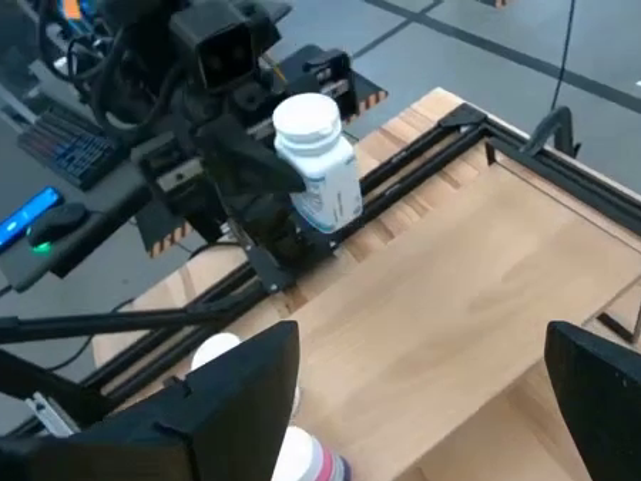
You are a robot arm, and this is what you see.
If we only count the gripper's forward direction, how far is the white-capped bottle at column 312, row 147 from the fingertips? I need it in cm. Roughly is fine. Estimated 19 centimeters.
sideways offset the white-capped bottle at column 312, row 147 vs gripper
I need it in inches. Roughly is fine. Probably 2 inches to the left.
